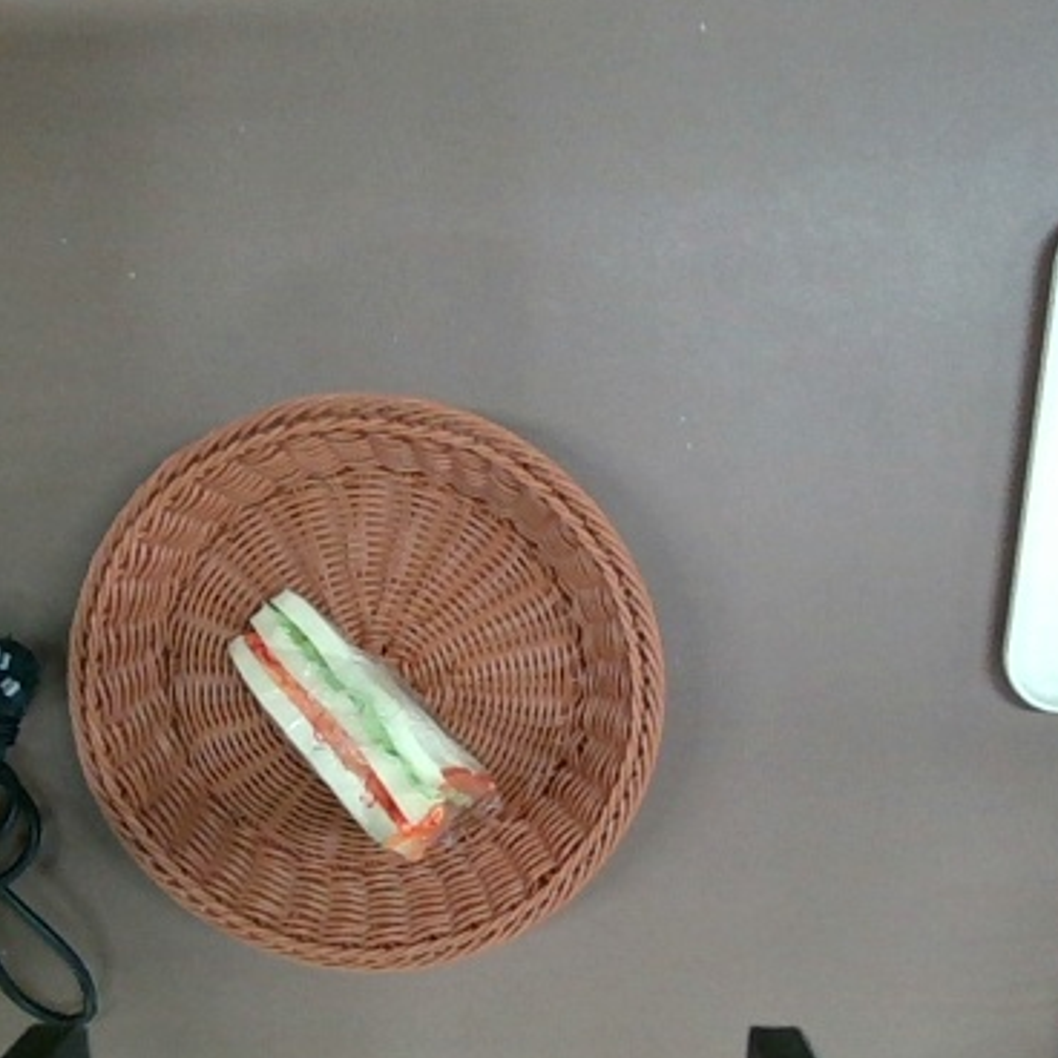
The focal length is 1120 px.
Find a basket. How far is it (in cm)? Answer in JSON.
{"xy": [159, 556], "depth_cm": 54.7}
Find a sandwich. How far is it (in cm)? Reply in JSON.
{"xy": [363, 725], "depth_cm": 50.9}
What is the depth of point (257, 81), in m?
0.53
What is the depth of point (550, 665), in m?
0.59
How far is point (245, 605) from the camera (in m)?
0.57
